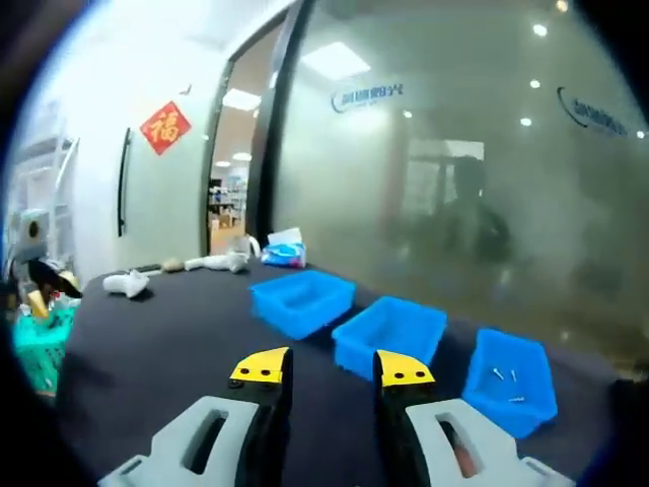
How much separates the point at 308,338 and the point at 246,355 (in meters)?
0.101

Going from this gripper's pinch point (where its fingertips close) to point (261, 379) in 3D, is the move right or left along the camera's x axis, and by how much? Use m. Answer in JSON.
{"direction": "left", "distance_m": 0.040}

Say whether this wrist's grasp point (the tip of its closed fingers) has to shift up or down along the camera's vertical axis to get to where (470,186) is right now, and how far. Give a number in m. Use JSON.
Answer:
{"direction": "up", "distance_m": 0.189}

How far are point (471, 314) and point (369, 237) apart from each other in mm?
315

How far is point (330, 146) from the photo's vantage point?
59.3 cm

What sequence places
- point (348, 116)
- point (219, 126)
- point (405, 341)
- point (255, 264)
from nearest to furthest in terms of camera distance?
point (405, 341) → point (348, 116) → point (255, 264) → point (219, 126)

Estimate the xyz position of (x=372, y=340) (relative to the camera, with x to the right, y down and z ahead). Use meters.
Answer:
(0.061, 0.142, 0.318)

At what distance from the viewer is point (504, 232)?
0.330 metres

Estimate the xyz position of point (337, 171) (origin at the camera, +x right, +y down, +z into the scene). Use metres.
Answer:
(0.009, -0.227, 0.589)

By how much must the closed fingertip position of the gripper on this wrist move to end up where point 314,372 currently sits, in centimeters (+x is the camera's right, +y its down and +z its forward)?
(-3.5, 9.7, 11.0)

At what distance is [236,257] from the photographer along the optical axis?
536mm

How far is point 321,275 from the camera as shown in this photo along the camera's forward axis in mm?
455

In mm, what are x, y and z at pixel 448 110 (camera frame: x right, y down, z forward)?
(258, -318, 357)

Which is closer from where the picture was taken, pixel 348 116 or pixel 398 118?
pixel 398 118

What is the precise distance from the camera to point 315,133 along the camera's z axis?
2.050ft

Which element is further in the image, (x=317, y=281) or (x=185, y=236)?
(x=185, y=236)

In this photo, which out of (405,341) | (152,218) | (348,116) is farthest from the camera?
(152,218)

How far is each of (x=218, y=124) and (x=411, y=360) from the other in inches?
73.14

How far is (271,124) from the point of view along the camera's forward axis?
71.8cm

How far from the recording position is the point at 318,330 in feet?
1.102

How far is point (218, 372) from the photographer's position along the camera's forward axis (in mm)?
203

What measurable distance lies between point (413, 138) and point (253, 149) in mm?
652

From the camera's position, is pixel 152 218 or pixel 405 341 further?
pixel 152 218

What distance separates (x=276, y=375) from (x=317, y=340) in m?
0.251

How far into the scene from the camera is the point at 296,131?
0.685 m

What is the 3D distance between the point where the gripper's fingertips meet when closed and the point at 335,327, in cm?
23.6

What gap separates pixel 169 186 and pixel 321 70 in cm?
132.2
